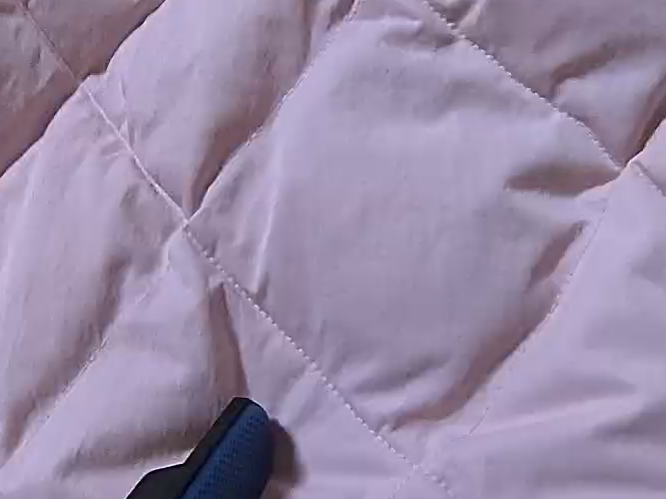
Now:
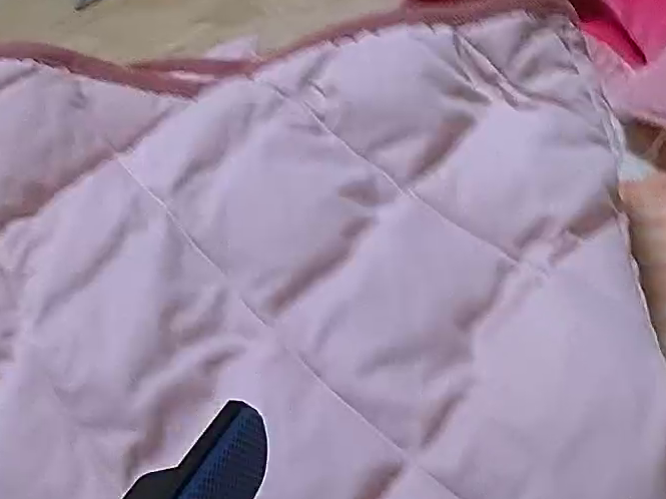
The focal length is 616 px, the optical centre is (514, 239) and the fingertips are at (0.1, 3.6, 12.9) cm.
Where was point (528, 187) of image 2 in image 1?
out of view
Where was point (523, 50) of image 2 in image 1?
out of view
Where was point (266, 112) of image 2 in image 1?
[341, 4]
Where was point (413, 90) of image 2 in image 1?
out of view
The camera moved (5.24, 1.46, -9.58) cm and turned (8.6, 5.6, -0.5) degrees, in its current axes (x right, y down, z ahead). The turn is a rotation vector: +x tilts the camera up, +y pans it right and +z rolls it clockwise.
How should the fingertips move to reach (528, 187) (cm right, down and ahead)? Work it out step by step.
Same point in image 1: out of view, so can't triangulate
Depth ≈ 21.7 cm
Right of the camera = (x − centre x) × depth / focal length = (528 − 514) × 21.7 / 616 = 0.5 cm
Down from the camera = (y − centre y) × depth / focal length = (187 − 239) × 21.7 / 616 = -1.8 cm
From the fingertips = (right, down, depth) − fingertips = (0.5, -1.8, 21.7) − (0.1, 3.6, 12.9) = (0.4, -5.4, 8.8) cm
Between the fingers? no
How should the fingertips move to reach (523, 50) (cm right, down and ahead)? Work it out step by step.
Same point in image 1: out of view, so can't triangulate
Depth ≈ 24.8 cm
Right of the camera ≈ 0.3 cm
Down from the camera ≈ -7.9 cm
From the fingertips = (right, down, depth) − fingertips = (0.3, -7.9, 24.8) − (0.1, 3.6, 12.9) = (0.2, -11.5, 11.9) cm
Between the fingers? no
